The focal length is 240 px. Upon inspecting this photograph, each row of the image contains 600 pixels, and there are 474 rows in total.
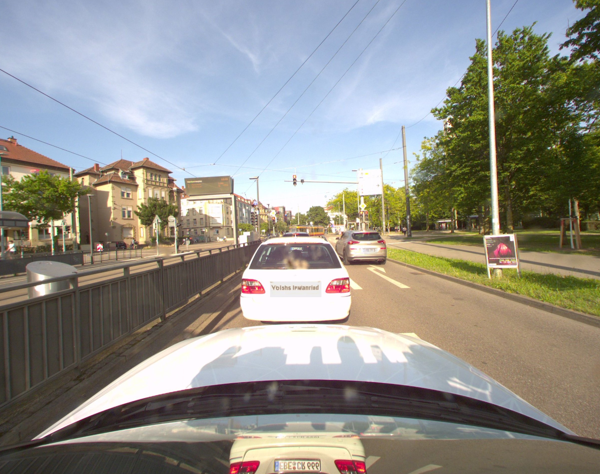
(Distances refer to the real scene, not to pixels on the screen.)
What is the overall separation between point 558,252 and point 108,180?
56.1 meters

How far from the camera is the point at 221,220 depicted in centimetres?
7501

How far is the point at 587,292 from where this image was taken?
4.83 m

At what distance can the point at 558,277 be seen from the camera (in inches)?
239

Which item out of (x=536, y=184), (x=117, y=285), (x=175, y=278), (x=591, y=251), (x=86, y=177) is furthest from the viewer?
(x=86, y=177)

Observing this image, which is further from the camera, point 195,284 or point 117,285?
point 195,284

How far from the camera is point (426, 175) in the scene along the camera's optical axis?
69.3 ft

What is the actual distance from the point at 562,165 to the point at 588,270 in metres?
7.45

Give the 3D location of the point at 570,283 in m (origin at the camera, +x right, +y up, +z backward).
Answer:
(5.97, -1.01, -5.47)

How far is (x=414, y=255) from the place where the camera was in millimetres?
12287

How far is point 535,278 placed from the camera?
609 cm

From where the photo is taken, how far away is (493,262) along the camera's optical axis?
6.74 metres

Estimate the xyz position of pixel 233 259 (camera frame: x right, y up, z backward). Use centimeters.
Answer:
(-217, -73, -779)

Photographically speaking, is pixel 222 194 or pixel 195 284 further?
pixel 222 194

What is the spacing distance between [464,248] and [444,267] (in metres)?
6.93

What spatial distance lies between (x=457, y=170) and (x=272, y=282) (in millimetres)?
15443

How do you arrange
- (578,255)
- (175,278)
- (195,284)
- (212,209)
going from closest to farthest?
(175,278)
(195,284)
(578,255)
(212,209)

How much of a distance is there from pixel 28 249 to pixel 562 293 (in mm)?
46485

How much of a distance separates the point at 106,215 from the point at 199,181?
4781cm

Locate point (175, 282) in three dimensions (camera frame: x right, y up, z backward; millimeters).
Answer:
(-2167, -780, -4149)

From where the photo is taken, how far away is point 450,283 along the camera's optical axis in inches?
275

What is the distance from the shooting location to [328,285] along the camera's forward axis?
3.55 meters

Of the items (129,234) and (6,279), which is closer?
(6,279)
